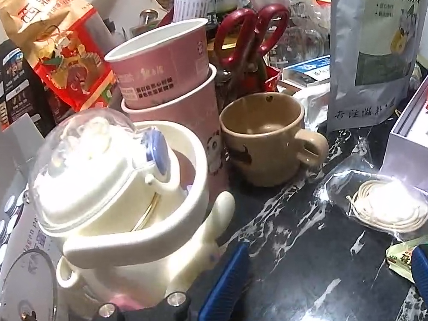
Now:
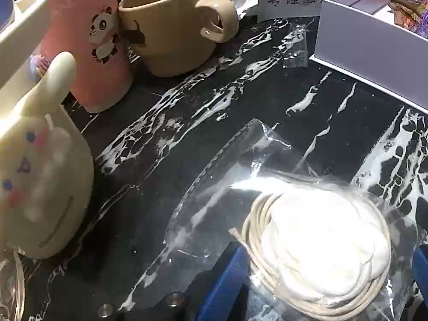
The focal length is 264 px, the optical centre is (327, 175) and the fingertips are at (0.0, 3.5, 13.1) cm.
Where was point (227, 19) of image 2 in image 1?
[323, 150]
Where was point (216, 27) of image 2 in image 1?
[311, 153]
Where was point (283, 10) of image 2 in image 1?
[346, 122]
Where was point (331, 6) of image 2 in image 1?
[394, 137]
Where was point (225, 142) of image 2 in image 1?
[329, 247]
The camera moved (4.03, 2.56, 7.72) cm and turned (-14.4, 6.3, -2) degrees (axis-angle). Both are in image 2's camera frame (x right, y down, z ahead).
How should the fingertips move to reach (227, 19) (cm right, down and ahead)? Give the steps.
Match in image 1: (323, 150)
Lens distortion: too large to triangulate
Estimated depth ≈ 14.8 cm
Right of the camera ≈ -6.8 cm
Down from the camera ≈ -10.7 cm
Offset = (right, down, depth) - fingertips = (-6.8, -10.7, 14.8) - (0.0, 3.5, 13.1) = (-6.8, -14.2, 1.7) cm
Between the fingers? no
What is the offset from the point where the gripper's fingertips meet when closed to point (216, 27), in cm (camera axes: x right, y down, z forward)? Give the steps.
Match in image 1: (311, 153)
Lens distortion: too large to triangulate
Estimated depth ≈ 16.0 cm
Right of the camera ≈ -8.2 cm
Down from the camera ≈ -11.0 cm
Offset = (right, down, depth) - fingertips = (-8.2, -11.0, 16.0) - (0.0, 3.5, 13.1) = (-8.2, -14.5, 2.9) cm
Between the fingers? no
